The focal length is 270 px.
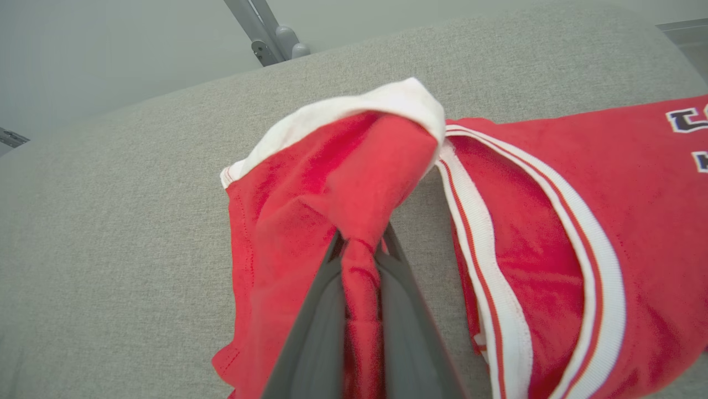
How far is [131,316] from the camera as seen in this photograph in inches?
7.63

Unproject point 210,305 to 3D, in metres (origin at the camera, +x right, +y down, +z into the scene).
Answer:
(-0.099, 0.073, 0.186)

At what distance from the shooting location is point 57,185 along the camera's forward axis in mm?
312

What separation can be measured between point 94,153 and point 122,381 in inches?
10.56

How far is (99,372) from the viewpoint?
197 mm

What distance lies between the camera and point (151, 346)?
0.18m

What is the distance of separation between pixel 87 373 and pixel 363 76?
1.090 feet

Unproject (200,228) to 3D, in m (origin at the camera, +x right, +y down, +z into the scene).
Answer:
(-0.124, 0.024, 0.218)

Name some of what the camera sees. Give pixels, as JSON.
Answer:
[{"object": "red jersey", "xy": [580, 183]}]

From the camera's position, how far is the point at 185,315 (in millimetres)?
184

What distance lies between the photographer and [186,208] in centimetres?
22.7

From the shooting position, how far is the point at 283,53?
1.823 feet

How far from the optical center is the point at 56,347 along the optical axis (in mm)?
225
